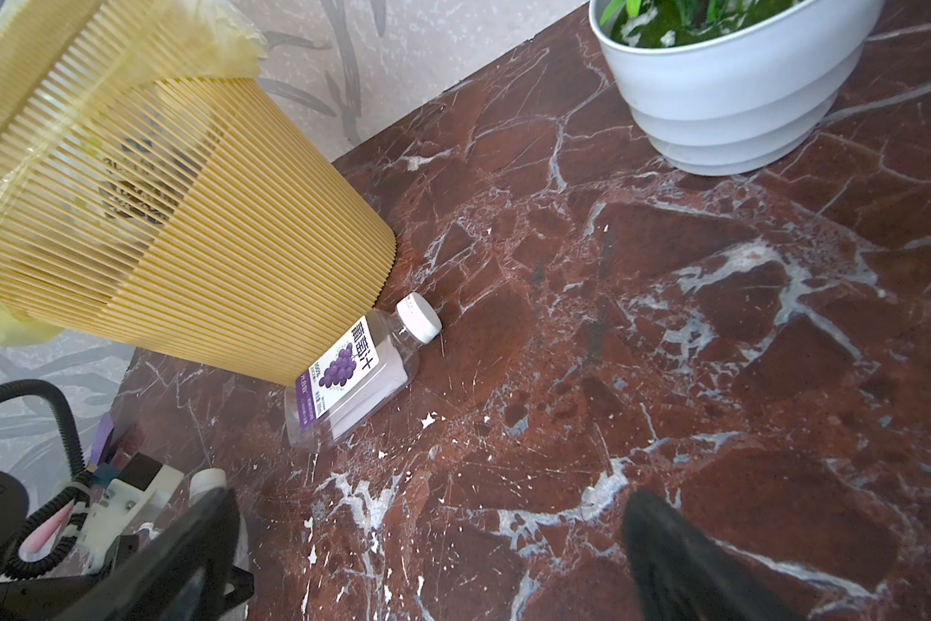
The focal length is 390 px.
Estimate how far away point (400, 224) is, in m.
0.45
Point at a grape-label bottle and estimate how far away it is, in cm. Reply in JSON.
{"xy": [366, 367], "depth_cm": 31.9}
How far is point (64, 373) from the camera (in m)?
0.73
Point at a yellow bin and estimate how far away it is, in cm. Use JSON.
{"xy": [107, 193], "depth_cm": 23.4}
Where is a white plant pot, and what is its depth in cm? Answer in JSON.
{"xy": [727, 100], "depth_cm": 19.9}
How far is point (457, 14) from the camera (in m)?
0.46
